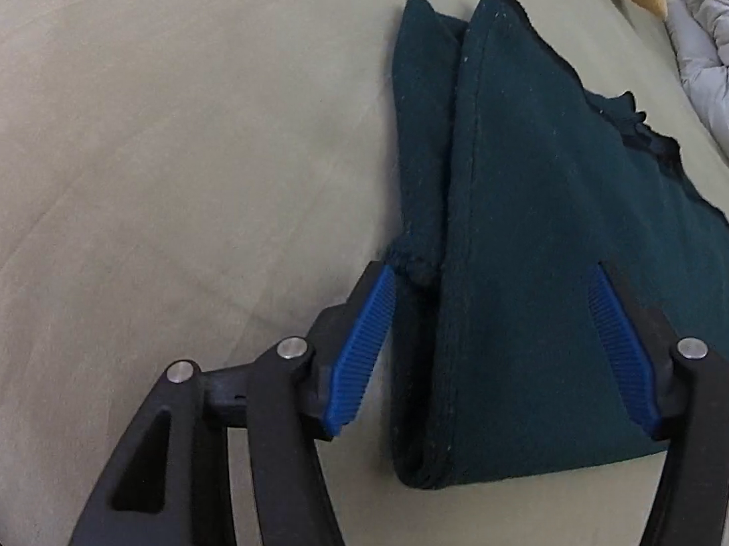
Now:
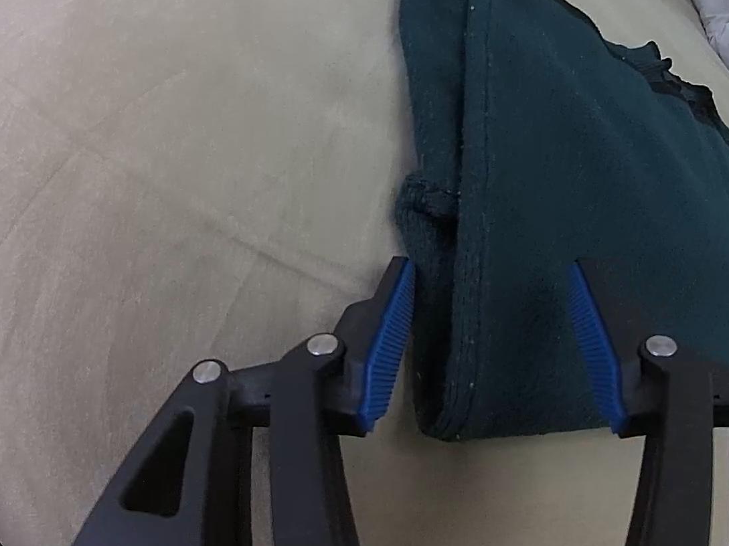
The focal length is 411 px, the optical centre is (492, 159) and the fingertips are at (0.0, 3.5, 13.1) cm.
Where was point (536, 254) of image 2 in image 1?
[506, 321]
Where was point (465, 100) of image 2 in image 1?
[452, 164]
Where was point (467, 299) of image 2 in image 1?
[447, 370]
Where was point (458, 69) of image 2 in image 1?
[447, 127]
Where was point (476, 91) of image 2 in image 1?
[464, 154]
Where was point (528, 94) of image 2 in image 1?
[511, 157]
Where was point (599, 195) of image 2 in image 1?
[566, 261]
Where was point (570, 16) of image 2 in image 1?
[556, 68]
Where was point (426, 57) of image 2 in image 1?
[416, 109]
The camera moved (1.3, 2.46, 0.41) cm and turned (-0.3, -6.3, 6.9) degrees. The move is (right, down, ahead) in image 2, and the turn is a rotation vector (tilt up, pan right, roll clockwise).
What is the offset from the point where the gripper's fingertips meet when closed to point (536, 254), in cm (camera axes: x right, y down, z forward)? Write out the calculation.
In image 1: (506, 321)
Lens distortion: too large to triangulate
Estimated depth ≈ 14.3 cm
Right of the camera = (x - centre x) × depth / focal length = (536 - 492) × 14.3 / 411 = 1.5 cm
Down from the camera = (y - centre y) × depth / focal length = (254 - 159) × 14.3 / 411 = 3.3 cm
Offset = (right, down, depth) - fingertips = (1.5, 3.3, 14.3) - (0.0, 3.5, 13.1) = (1.5, -0.2, 1.2) cm
Between the fingers? maybe
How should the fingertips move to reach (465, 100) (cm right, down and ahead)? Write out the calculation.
In image 1: (452, 164)
Lens distortion: small
Corrected for the turn = (452, 164) rotated by (0.3, 6.3, -6.9) degrees = (498, 164)
Parallax in y = 164 - 100 = 64 px
Pixels from centre = 164 - 159 = 5 px
Depth = (focal length × move down - pixels from centre × move ahead) / parallax = (411 × 2.46 - 5 × 0.41) / 64 = (1011.06 - 2.05) / 64 = 1009.01 / 64 = 15.8 cm
Right of the camera = (x - centre x) × depth / focal length = (465 - 492) × 15.8 / 411 = -1.0 cm
Down from the camera = (y - centre y) × depth / focal length = (100 - 159) × 15.8 / 411 = -2.3 cm
Offset = (right, down, depth) - fingertips = (-1.0, -2.3, 15.8) - (0.0, 3.5, 13.1) = (-1.0, -5.8, 2.7) cm
Between the fingers? no
